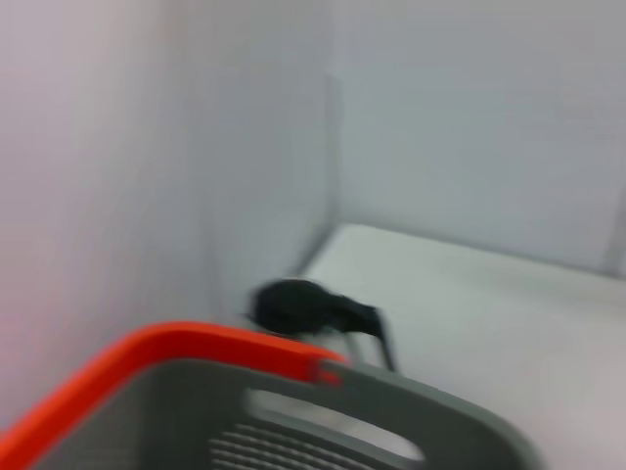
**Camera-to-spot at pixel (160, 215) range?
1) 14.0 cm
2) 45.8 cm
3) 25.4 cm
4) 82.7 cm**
2) 45.8 cm

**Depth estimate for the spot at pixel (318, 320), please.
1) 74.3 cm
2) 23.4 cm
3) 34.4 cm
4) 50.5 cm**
4) 50.5 cm

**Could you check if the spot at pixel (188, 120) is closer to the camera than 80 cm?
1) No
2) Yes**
2) Yes

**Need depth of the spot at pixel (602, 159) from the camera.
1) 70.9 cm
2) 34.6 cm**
1) 70.9 cm

